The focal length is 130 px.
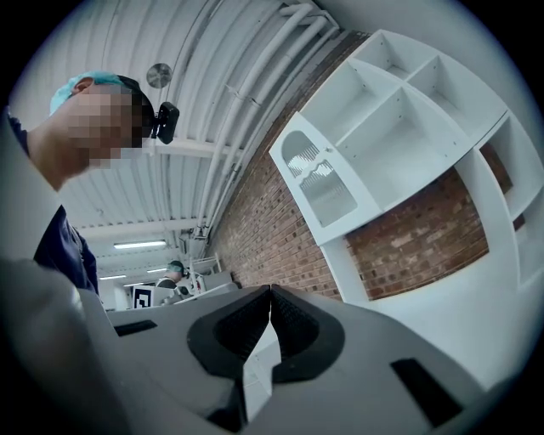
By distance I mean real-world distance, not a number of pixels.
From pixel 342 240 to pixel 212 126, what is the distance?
176.4cm

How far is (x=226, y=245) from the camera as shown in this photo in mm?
2347

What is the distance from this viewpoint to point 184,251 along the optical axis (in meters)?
3.44

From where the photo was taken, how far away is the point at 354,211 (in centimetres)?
42.5

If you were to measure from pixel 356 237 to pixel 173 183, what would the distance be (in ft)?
7.97

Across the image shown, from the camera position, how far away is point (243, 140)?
1.25 m

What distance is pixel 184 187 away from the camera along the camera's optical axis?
1888 mm

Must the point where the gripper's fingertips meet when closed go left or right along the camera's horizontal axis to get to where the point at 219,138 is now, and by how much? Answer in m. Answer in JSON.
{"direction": "left", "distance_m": 0.521}

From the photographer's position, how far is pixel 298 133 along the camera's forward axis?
1.935 ft

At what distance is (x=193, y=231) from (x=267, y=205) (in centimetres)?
271.0

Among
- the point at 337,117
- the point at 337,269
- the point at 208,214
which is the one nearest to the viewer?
the point at 337,269

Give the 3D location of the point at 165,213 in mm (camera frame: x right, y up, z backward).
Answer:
(-2189, 121, -2167)

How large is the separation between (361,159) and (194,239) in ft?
10.95

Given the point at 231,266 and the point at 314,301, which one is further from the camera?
the point at 231,266

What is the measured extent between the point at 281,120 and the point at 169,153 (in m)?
1.28

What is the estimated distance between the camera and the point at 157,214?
2093 mm

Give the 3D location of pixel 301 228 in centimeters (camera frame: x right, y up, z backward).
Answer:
(22.8, -6.9, -102.3)

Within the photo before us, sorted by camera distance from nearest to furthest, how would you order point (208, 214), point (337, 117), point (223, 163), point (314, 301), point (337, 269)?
1. point (314, 301)
2. point (337, 269)
3. point (337, 117)
4. point (223, 163)
5. point (208, 214)

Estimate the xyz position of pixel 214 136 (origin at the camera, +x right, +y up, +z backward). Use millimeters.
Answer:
(-742, 1060, -1386)

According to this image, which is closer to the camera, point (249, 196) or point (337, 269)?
point (337, 269)

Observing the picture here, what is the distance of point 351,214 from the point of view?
43.5cm

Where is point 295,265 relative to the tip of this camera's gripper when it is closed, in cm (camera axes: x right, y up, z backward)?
(20.5, -35.6, -99.2)

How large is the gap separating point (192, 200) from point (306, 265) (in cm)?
231.7

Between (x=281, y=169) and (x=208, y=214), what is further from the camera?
(x=208, y=214)

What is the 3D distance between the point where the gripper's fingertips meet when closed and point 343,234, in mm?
460

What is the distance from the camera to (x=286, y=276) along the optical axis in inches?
46.86

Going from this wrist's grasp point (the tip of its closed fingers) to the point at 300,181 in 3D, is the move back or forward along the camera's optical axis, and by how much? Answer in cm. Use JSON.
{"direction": "forward", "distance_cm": 50.3}
